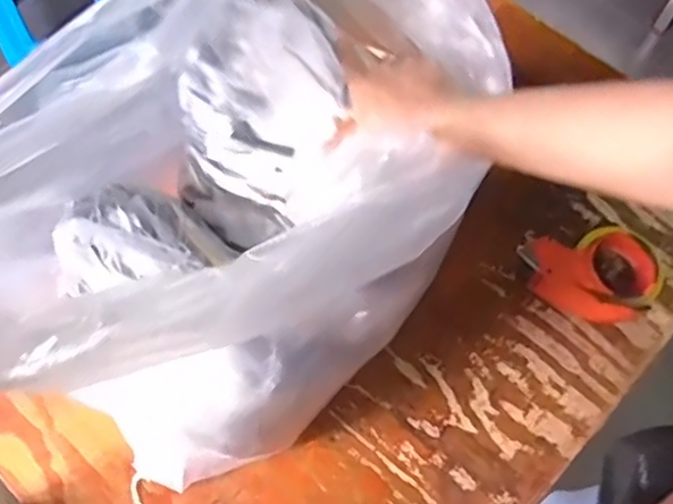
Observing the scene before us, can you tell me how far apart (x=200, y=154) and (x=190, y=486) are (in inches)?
14.41

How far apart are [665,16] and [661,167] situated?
1556 mm

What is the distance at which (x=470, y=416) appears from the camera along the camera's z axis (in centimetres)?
76.7

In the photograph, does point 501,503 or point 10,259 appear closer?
point 10,259

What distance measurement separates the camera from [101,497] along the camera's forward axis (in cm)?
73.9

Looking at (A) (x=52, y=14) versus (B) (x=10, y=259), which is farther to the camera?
(A) (x=52, y=14)

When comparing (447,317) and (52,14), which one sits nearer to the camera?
(447,317)

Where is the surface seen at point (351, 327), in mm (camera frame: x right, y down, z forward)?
(13, 68, 605)

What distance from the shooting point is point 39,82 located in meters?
0.412

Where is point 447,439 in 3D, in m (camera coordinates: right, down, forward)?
(0.125, 0.211, 0.756)

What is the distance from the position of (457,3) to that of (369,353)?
30.9 centimetres

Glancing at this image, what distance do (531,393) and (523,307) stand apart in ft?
0.337

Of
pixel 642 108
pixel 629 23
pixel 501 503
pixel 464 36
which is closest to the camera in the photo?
pixel 642 108

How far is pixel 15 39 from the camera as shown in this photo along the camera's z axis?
1496 millimetres

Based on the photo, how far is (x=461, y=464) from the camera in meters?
0.747

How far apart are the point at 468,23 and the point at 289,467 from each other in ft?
1.628

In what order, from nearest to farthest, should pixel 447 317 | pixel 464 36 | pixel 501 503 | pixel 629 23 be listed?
pixel 464 36 → pixel 501 503 → pixel 447 317 → pixel 629 23

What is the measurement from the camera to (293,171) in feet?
1.925

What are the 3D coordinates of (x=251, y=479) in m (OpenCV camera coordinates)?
(-0.093, 0.248, 0.731)

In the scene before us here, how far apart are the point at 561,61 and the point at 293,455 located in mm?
653

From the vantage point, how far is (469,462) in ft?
2.454

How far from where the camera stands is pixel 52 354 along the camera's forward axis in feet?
1.161

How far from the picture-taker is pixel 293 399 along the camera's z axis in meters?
0.593
